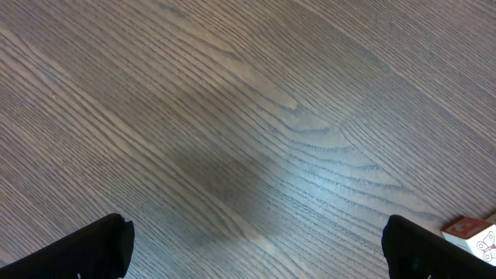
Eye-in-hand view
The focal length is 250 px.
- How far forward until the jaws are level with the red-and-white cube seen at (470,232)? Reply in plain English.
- Looking down the gripper's axis, the fingertips are behind the red-and-white cube seen at (470,232) by 94 millimetres.
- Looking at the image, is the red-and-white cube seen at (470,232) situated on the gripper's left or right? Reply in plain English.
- Measured against the claw, the red-and-white cube seen at (470,232) lies right.
